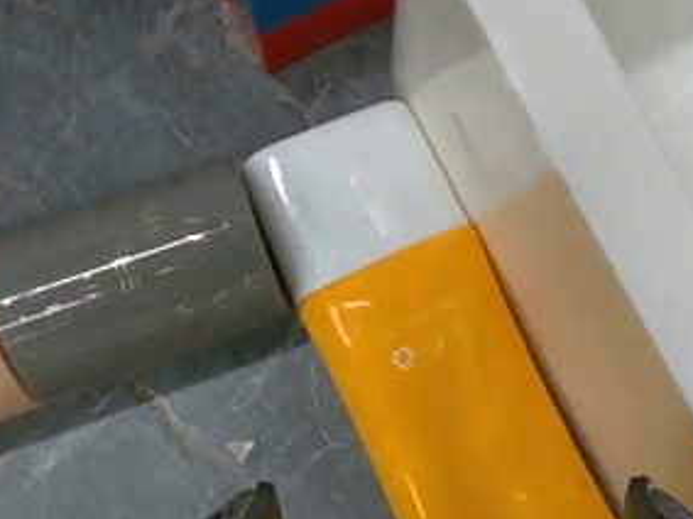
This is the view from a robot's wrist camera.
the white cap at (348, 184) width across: 0.033 metres
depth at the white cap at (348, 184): 0.186 metres
